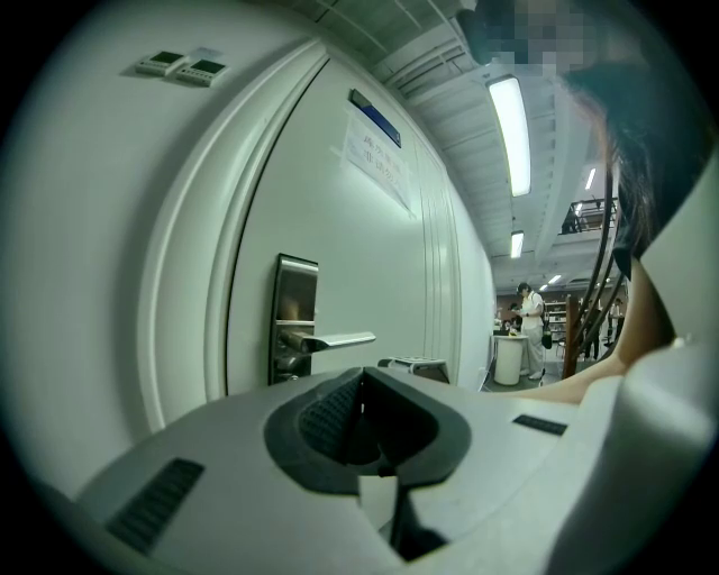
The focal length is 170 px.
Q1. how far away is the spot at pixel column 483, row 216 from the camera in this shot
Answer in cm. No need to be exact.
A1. 216 cm

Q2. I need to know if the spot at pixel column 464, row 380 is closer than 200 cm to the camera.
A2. yes

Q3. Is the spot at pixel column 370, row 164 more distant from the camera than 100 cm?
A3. no

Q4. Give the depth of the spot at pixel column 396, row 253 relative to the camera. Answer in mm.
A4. 475 mm

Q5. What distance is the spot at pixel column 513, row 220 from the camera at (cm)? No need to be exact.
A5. 208 cm

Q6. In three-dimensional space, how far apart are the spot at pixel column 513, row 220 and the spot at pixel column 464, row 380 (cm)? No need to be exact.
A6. 265 cm

